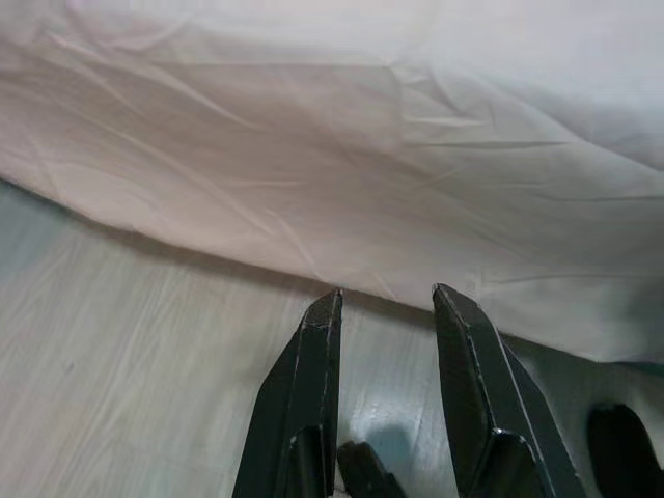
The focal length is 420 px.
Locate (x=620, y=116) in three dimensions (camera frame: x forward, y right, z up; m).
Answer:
(0.208, 0.140, 0.065)

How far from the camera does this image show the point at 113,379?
518mm

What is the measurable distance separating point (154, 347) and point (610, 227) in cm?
50.0

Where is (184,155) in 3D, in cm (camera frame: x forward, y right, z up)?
(32.2, -11.6, 7.1)

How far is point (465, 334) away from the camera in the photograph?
0.273 ft

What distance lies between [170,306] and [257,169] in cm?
31.2

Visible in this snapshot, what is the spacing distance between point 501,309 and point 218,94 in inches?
10.43

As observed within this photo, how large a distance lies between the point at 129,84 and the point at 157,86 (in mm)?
22

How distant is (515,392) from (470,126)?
0.606 feet

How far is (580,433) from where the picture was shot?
0.50m

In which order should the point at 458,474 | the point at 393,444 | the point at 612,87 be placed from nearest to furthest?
1. the point at 458,474
2. the point at 612,87
3. the point at 393,444

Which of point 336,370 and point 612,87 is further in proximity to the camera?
point 612,87

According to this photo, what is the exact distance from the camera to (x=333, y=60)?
23.1cm

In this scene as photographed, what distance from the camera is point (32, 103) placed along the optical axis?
320mm

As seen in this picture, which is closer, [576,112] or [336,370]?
[336,370]

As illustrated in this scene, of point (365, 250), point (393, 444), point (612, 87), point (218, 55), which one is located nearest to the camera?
point (612, 87)

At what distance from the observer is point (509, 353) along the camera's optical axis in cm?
8.0

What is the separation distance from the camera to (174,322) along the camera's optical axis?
21.20 inches

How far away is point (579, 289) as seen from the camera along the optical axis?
0.30 meters

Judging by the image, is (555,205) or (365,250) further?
(365,250)

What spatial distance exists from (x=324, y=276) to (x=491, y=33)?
24.0 centimetres

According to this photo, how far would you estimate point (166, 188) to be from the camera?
1.186 feet

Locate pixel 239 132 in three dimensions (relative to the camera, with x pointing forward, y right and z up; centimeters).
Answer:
(28.3, -6.5, 7.8)
